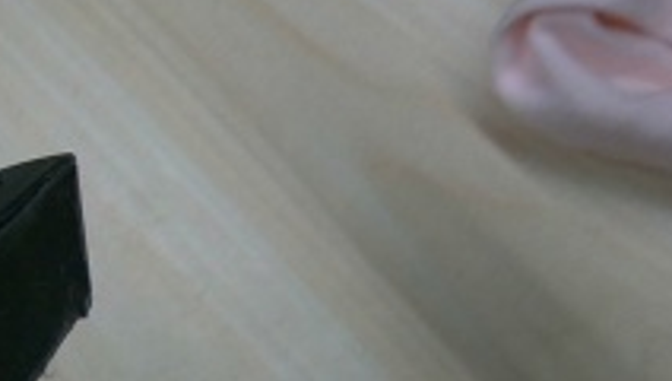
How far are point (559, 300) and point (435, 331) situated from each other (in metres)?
0.029

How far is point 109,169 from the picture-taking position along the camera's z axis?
17.9 centimetres

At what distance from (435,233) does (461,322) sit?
21 mm

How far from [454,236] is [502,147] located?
0.024 m

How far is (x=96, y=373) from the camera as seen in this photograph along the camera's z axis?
0.573ft

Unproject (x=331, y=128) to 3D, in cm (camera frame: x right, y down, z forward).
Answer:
(-0.1, -1.5, 17.0)

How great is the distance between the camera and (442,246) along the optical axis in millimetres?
163

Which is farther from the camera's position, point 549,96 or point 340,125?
point 340,125

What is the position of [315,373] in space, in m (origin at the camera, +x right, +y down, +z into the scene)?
(-0.005, 0.042, 0.165)

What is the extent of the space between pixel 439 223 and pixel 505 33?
48mm

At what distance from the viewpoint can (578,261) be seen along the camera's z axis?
0.517ft

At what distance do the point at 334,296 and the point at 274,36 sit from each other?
67mm

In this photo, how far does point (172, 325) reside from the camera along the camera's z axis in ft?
0.565

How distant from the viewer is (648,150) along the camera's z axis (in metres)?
0.137

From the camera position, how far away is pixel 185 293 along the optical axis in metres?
0.172

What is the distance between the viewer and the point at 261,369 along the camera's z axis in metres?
0.168

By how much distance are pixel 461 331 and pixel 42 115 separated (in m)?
0.121

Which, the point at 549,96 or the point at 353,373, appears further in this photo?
the point at 353,373

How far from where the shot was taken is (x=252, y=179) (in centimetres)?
17.2

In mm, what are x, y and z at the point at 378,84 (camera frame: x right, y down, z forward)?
(11, -26, 169)
